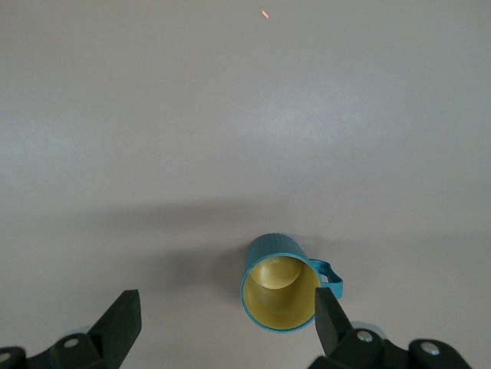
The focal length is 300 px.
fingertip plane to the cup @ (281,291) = 19.5 centimeters
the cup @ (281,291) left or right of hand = Right
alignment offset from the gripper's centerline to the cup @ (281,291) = Right by 5.5 centimeters, down by 9.5 centimeters
